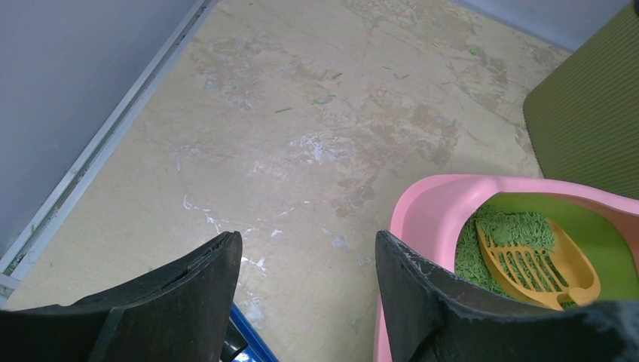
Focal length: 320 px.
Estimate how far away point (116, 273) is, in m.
0.34
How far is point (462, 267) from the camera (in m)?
0.35
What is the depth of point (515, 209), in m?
0.38
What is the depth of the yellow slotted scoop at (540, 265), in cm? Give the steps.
Real size ≈ 10.6 cm
Edge pixels: (487, 267), (590, 264)
Size in pixels = √((590 - 487)² + (267 - 264)²) = 103 px
Distance from the camera = focal length · real size / size in pixels = 320 · 10.6 / 103 = 32.9 cm
